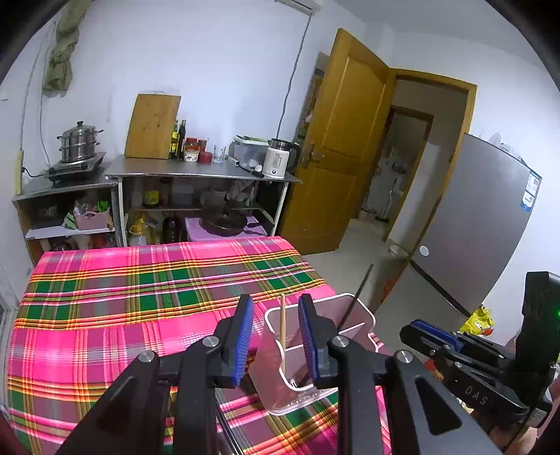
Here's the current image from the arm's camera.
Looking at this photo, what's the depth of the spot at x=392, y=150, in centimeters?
Its depth is about 312.5 centimeters.

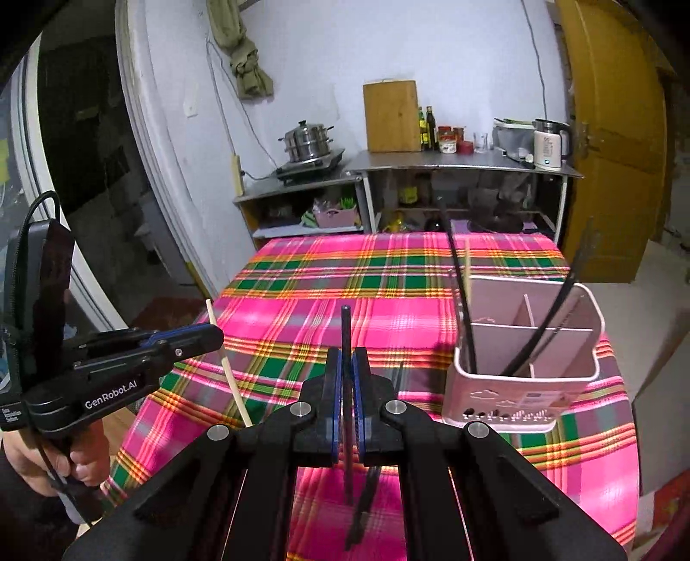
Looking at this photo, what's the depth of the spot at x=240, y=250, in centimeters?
Its depth is about 150.4 centimeters.

